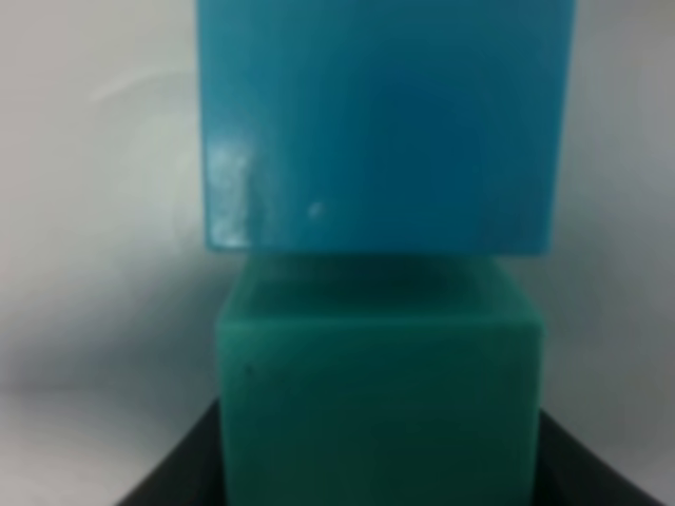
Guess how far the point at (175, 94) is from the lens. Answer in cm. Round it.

10 centimeters

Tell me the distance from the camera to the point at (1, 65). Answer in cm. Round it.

10 centimeters

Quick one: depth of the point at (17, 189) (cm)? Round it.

11 centimeters

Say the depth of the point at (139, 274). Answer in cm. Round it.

11 centimeters

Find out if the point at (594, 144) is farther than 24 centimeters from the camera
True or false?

false

